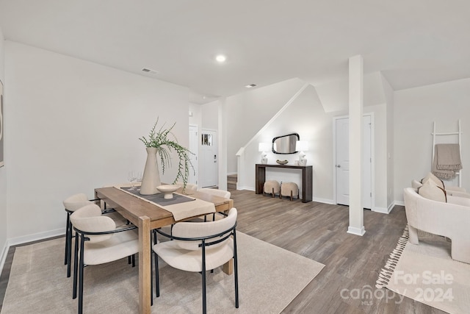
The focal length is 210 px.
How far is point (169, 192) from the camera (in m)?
2.074
